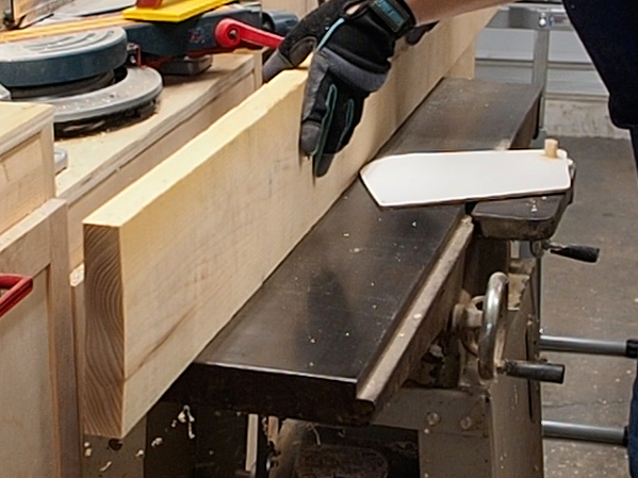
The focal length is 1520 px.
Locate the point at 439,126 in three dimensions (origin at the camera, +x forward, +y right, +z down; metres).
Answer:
(2.07, 0.16, -0.15)

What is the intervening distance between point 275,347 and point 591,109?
145 inches

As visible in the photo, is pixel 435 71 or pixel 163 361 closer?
pixel 163 361

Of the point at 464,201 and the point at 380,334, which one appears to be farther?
the point at 464,201

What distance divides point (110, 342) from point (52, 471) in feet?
1.23

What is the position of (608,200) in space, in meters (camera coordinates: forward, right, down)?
(4.32, 0.81, -0.11)

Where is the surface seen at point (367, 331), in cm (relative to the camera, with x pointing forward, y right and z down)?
(141, 4, 8)

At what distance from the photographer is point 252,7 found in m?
1.91

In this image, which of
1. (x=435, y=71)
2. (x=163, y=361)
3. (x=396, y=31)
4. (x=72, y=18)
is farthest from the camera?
(x=435, y=71)

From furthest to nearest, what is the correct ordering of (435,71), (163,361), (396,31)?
1. (435,71)
2. (396,31)
3. (163,361)

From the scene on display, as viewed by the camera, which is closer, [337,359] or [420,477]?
[337,359]

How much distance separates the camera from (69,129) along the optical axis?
164 centimetres

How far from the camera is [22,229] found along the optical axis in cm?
139

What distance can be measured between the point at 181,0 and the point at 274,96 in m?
0.37

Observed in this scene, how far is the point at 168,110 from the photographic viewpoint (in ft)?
5.70

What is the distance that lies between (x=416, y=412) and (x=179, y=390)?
1.17 ft

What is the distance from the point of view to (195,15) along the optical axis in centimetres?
183

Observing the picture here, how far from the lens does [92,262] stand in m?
1.20

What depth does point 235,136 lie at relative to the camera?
4.69ft

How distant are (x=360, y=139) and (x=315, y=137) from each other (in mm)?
238

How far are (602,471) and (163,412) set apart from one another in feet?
4.29

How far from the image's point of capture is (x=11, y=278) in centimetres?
134

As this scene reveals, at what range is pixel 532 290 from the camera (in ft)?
6.94
